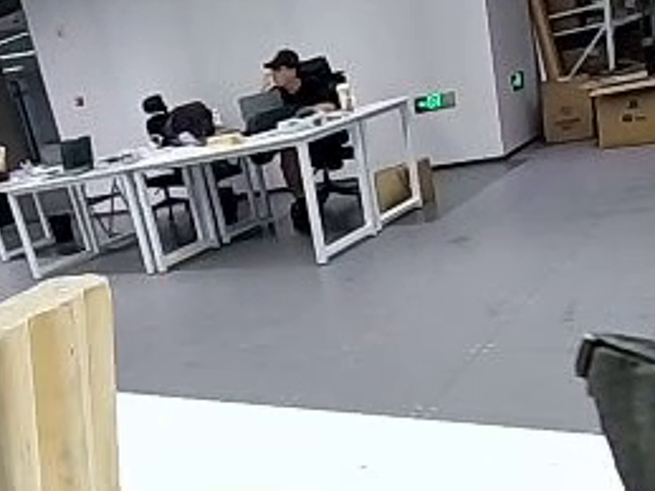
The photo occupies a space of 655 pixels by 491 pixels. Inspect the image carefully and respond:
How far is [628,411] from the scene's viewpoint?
85mm

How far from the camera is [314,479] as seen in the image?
0.528 m

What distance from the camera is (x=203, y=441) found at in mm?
617

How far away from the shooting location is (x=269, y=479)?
21.24 inches

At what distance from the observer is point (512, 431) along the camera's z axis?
542 millimetres

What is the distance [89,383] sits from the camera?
0.547 ft

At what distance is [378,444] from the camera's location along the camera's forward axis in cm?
56.1

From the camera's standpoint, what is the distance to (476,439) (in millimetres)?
542

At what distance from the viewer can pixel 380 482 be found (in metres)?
0.510
